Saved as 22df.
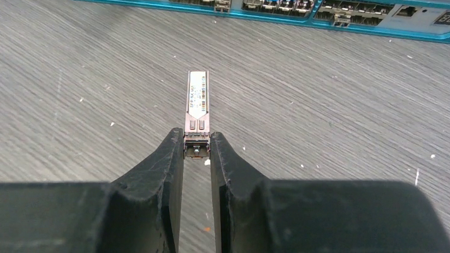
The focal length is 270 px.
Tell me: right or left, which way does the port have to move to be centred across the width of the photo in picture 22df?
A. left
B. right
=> A
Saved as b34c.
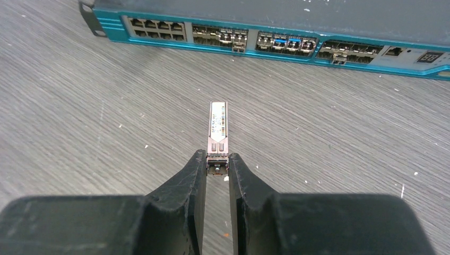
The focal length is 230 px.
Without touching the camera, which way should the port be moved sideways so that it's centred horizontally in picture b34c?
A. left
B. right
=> A
